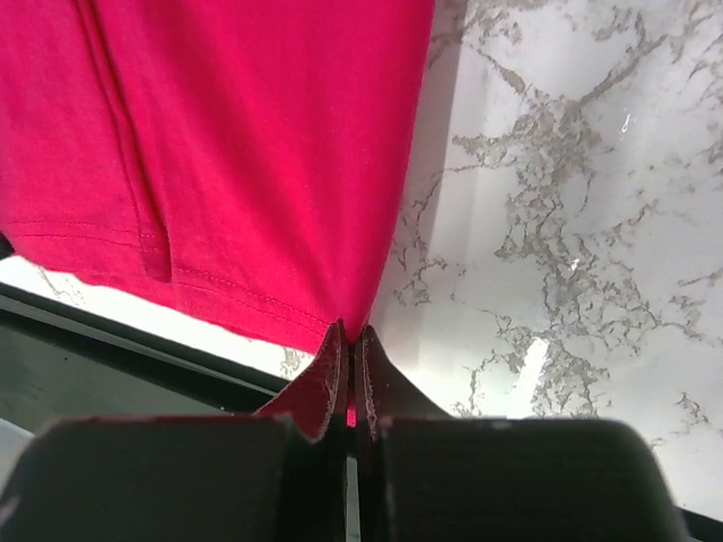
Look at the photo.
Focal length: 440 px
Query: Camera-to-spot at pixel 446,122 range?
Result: About 4.5 in.
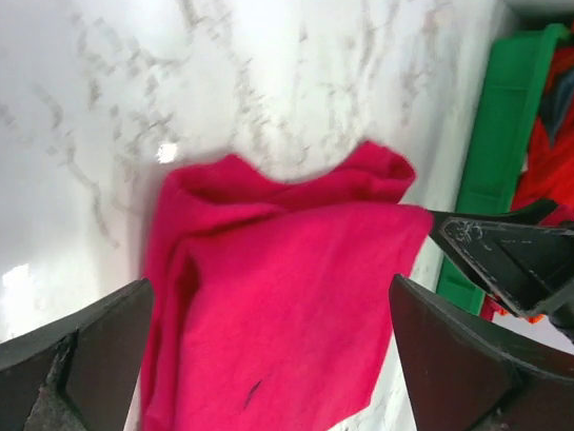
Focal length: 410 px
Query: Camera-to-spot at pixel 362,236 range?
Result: About 11.2 in.
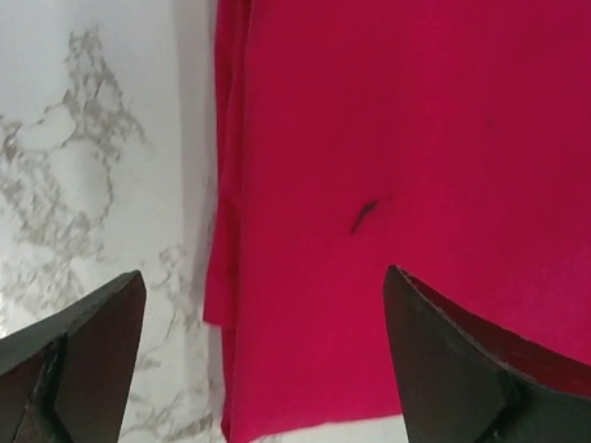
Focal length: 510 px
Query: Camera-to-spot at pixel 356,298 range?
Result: About 9.6 in.
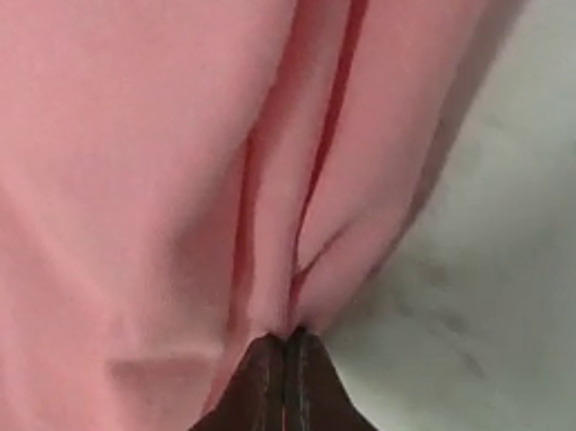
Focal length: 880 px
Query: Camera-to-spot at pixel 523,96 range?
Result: About 4.6 in.
